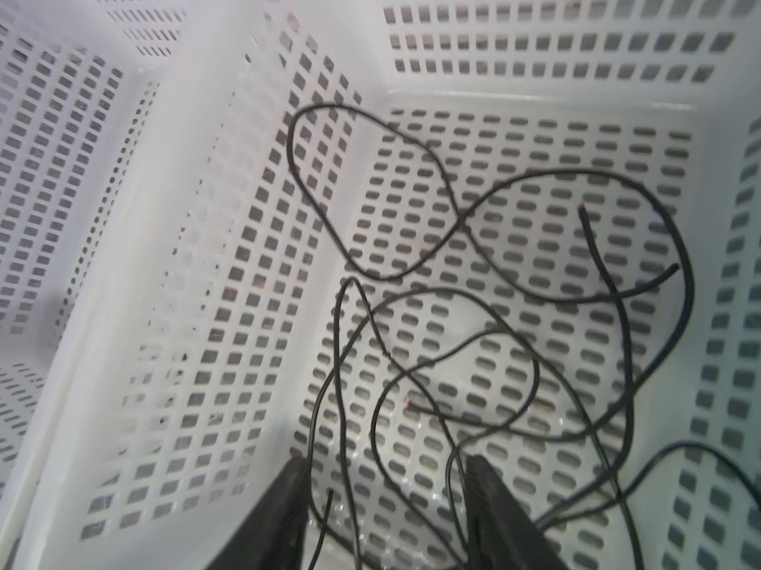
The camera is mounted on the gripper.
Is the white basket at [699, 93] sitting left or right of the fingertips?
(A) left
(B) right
B
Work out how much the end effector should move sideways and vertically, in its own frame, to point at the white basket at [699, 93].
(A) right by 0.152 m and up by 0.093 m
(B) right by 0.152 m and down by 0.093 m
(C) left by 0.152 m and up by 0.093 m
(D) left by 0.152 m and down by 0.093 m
A
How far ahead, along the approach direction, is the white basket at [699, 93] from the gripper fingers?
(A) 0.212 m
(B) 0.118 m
B
